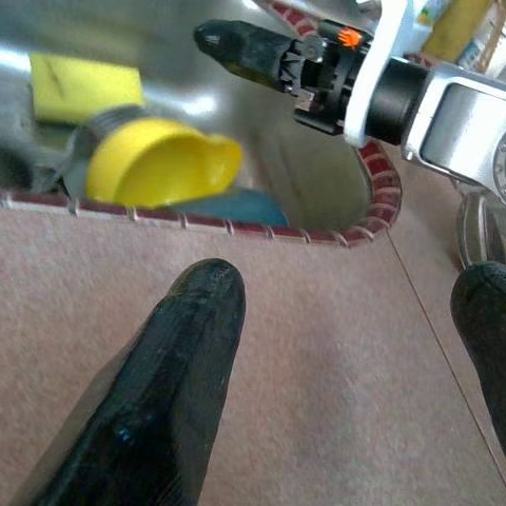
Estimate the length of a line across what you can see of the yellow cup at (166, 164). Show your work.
Actual span: about 11.3 cm
Edges: (92, 155), (237, 173)
Span in pixels = sqrt((237 - 92)^2 + (173 - 155)^2) = 146 px
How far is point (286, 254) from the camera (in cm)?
18.3
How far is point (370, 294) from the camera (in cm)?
19.5
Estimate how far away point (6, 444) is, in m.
0.099
